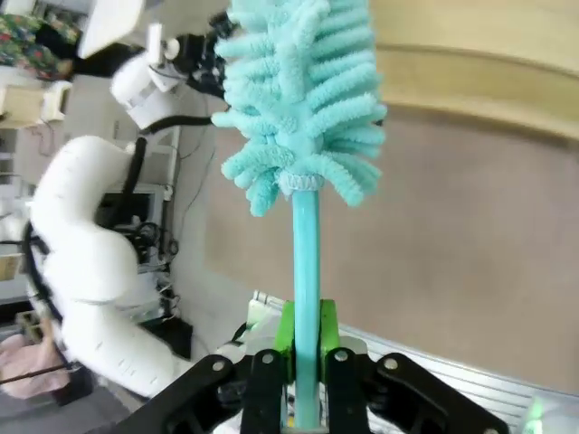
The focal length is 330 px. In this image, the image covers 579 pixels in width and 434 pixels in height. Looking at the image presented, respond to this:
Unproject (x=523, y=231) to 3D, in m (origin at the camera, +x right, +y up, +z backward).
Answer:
(0.397, -0.009, -0.450)

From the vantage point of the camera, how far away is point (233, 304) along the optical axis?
6.429 ft

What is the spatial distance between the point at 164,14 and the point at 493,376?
10.151ft

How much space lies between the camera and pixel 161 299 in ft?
7.474

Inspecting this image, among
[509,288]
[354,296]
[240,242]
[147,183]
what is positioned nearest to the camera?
[509,288]

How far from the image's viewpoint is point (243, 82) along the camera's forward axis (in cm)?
10.4

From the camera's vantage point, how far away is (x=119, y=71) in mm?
564

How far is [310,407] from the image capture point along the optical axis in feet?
0.374

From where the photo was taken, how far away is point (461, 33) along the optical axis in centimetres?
19.7

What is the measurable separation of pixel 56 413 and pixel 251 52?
4480mm

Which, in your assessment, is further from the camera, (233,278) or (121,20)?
(121,20)

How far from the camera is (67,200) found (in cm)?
41.1

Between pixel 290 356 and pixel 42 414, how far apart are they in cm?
443.2

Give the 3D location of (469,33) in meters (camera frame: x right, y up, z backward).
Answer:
(0.141, 0.149, -0.194)

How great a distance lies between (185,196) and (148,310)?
2.942 ft

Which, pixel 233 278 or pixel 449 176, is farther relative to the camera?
pixel 233 278

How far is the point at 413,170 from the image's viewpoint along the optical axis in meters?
0.549

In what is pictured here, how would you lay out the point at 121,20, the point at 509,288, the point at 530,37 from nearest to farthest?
1. the point at 530,37
2. the point at 509,288
3. the point at 121,20

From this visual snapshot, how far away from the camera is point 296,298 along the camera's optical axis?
11.4cm

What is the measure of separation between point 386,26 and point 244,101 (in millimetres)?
201

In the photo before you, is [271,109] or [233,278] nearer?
[271,109]

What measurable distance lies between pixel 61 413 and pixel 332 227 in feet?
13.785

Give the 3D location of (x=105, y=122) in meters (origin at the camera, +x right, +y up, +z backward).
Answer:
(-1.610, 0.910, -2.469)
